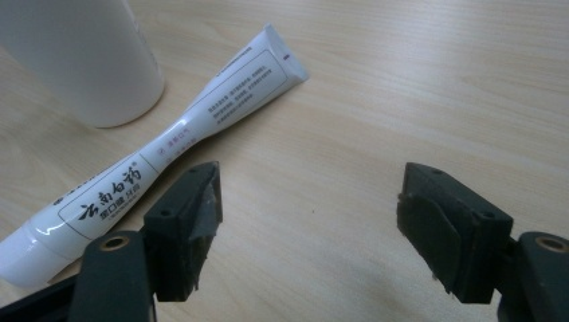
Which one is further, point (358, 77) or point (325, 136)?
point (358, 77)

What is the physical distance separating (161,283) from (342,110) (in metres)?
0.153

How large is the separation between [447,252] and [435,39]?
205 millimetres

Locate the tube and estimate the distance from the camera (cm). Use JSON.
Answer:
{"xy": [167, 154], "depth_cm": 15.4}

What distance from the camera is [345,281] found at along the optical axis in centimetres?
12.9

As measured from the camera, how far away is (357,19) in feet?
0.830

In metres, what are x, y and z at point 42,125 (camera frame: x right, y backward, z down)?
(-0.183, -0.219, -0.028)

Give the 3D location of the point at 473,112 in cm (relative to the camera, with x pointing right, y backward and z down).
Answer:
(11.7, -17.8, -3.1)

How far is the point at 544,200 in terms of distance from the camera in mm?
139

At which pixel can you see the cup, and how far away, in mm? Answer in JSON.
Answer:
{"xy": [81, 54], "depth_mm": 163}

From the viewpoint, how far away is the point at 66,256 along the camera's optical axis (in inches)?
5.32

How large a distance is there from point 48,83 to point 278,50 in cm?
14.5

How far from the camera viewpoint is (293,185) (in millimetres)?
162

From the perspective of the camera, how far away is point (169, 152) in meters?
0.154

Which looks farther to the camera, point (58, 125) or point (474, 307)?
point (58, 125)

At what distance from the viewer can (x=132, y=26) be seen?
18.5 centimetres

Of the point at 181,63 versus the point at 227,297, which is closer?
the point at 227,297

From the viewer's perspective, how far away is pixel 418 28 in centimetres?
23.4
